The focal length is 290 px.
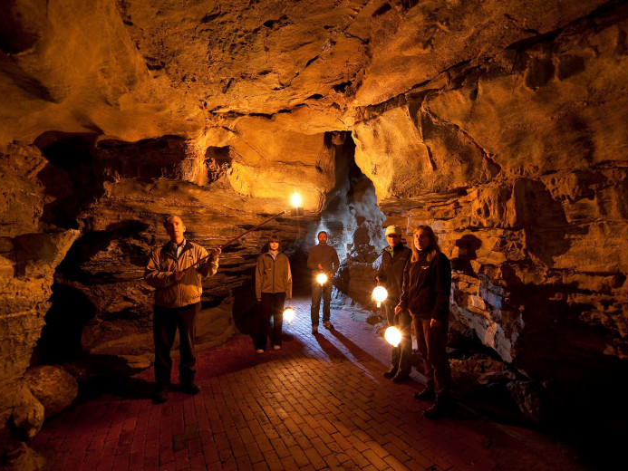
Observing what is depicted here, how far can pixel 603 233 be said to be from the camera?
2.92 m

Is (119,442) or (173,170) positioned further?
(173,170)

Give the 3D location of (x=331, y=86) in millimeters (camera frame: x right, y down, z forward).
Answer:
(242, -2054, 4042)

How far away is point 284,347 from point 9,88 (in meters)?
5.27

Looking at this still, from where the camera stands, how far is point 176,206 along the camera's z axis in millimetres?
5082

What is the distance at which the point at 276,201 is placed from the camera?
19.9 ft

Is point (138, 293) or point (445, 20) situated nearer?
point (445, 20)

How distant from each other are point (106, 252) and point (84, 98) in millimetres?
2592

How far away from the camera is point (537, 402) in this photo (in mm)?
3418

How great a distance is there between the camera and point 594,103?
108 inches

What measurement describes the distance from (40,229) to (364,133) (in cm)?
468

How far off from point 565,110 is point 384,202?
9.21 feet

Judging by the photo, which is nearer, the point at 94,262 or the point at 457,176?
the point at 457,176

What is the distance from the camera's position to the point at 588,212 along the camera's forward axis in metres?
2.98

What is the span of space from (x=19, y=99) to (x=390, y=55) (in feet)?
12.2

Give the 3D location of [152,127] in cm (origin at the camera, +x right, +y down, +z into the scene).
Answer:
(-216, -145, 400)

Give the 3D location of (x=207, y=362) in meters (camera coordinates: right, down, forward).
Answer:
(-1.90, 2.29, 5.34)

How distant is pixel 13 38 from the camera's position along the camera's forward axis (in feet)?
7.20

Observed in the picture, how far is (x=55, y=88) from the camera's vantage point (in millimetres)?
2733

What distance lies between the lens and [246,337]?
22.2ft

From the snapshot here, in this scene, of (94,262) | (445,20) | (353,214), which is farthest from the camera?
(353,214)

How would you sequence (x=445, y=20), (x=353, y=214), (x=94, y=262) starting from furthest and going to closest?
(x=353, y=214), (x=94, y=262), (x=445, y=20)

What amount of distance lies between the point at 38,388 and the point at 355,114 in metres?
5.60
